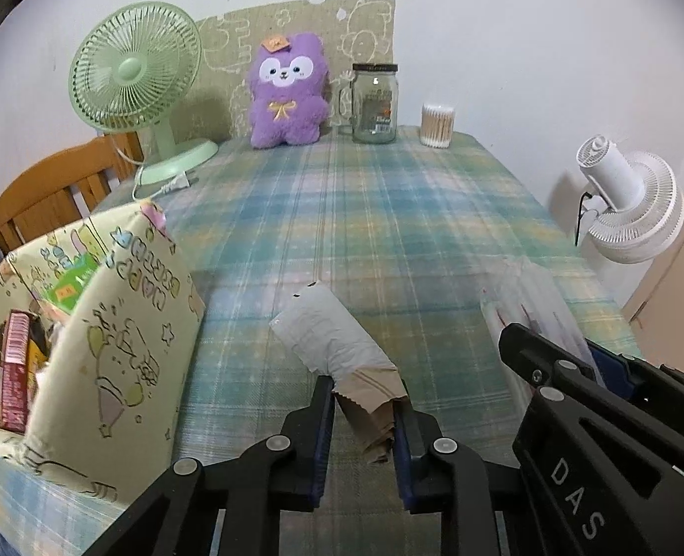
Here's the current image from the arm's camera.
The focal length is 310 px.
Q: What is the depth value of the plaid table @ <403, 219>? (in mm) Digits only.
A: 294
Q: Which object, the spot at <175, 278> or the spot at <505, 94>, has more distance to the camera?
A: spot at <505, 94>
Q: What's the depth of the spot at <186, 179> in this frame? (in mm) Digits only.
A: 391
Q: More than 440 mm between the camera and the spot at <477, 281>? Return a boolean.
A: False
